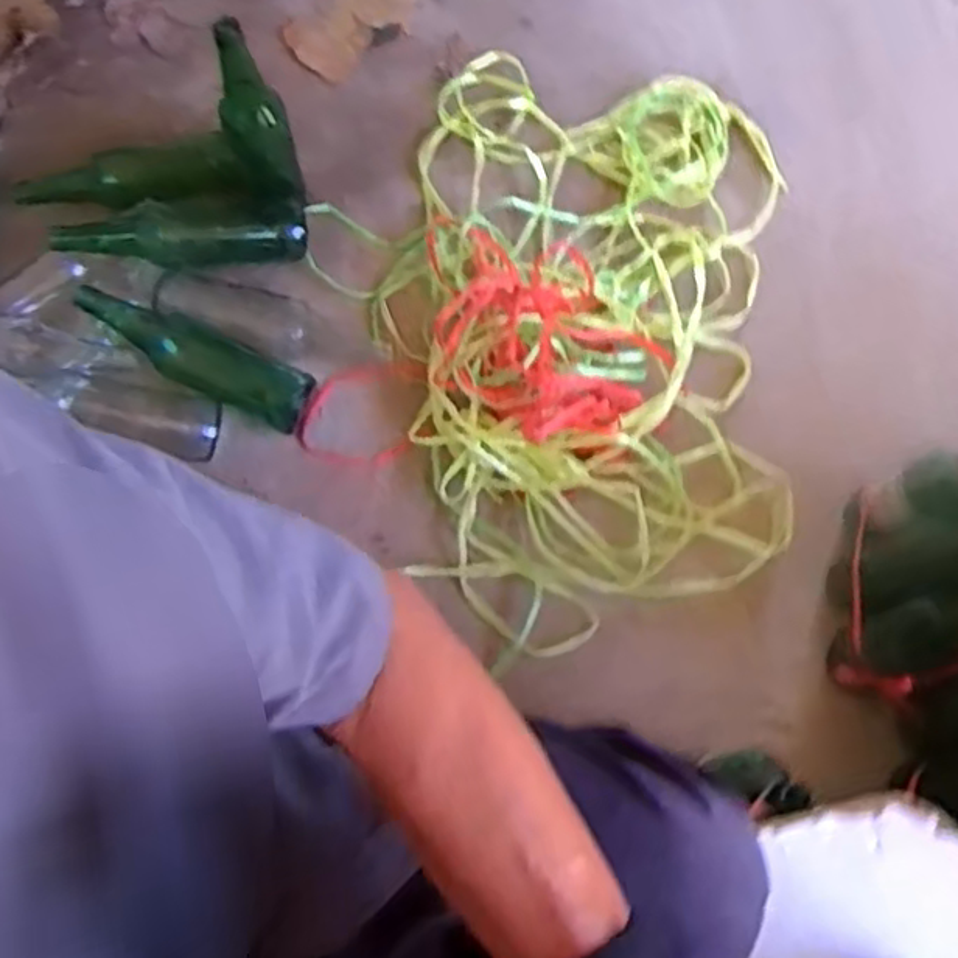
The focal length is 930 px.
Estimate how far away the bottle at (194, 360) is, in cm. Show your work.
Edge pixels: (74, 296), (306, 408)
Real size ≈ 27.0 cm
Size in pixels = √((306 - 74)² + (408 - 296)²) = 258 px
Distance = focal length × real size / size in pixels = 930 × 27.0 / 258 = 97.3 cm
